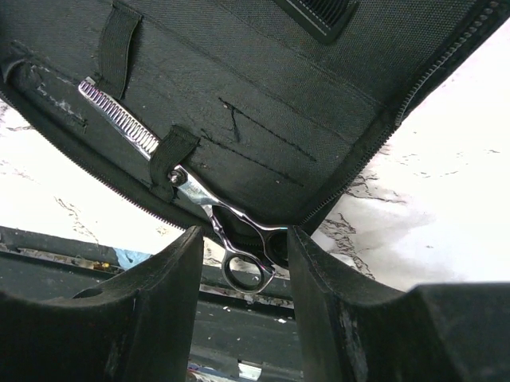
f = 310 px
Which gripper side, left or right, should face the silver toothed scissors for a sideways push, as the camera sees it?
left

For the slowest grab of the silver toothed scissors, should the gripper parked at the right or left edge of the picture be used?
right

